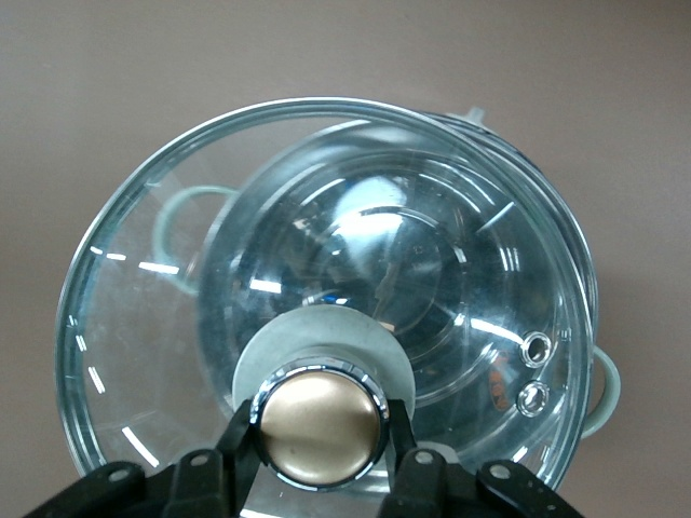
**Question:** is the camera less than 3.7 in away from the surface at x=545, y=253
(Y/N)
**Answer:** N

**Question:** Give the pixel coordinates of the pot.
**Answer:** x=432, y=270

**Question:** Using depth, how far is the surface at x=154, y=500 from the surface at x=496, y=292? Answer in inches. Tell me briefly.
**Answer:** It comes to 6 in.

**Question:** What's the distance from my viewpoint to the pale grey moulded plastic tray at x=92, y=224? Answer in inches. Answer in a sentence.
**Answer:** I can't tell, because I don't see any pale grey moulded plastic tray.

**Question:** Tell me how far it is between the surface at x=1, y=356 and the lid at x=135, y=324. Answer in inches. Tell me briefly.
**Answer:** Roughly 12 in.

